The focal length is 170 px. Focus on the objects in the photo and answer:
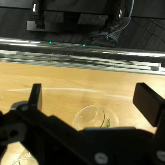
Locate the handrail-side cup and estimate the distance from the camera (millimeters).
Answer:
(92, 117), 455 millimeters

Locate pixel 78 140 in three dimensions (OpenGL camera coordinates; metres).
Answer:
(-0.002, -0.027, -0.080)

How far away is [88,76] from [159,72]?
188 millimetres

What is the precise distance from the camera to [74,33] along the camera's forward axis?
1.178 metres

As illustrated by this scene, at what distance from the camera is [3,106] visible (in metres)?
0.425

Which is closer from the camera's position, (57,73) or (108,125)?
(57,73)

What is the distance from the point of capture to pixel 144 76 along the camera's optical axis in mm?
453

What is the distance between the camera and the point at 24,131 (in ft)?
0.341

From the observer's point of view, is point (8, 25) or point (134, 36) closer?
point (8, 25)

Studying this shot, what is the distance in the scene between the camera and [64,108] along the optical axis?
0.443 metres

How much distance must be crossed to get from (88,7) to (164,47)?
1011mm

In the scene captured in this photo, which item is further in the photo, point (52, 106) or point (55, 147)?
point (52, 106)

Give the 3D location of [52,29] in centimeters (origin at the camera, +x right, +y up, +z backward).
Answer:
(-19.6, 35.3, -109.3)

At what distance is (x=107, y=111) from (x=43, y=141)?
381 millimetres

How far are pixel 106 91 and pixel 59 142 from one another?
1.234ft

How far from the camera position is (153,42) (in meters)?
1.278

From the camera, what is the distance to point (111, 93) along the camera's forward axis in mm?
451

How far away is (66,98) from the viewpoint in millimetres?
440
